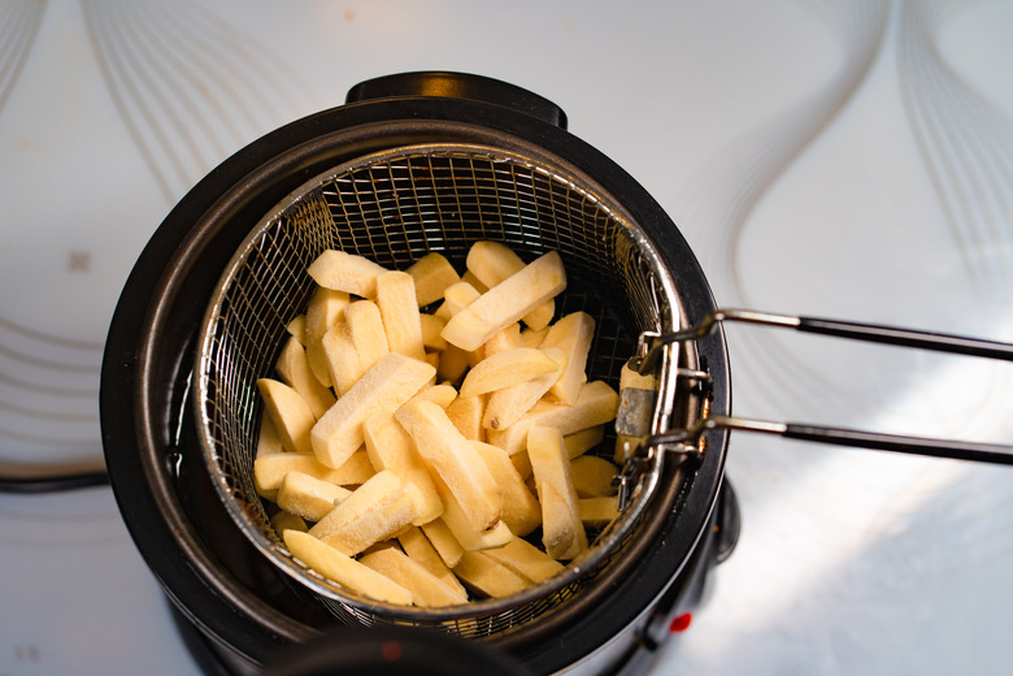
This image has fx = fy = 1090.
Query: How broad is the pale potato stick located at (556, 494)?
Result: 1.4 cm
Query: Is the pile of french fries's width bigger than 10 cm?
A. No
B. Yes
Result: B
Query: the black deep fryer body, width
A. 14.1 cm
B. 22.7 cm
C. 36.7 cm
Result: B
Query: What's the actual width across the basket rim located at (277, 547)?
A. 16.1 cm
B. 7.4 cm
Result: A
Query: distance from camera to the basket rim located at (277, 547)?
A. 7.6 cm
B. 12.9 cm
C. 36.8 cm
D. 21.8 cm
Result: C
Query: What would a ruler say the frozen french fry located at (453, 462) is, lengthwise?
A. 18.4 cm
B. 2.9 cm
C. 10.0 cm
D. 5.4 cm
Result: D
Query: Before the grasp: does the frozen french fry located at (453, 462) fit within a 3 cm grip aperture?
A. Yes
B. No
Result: A
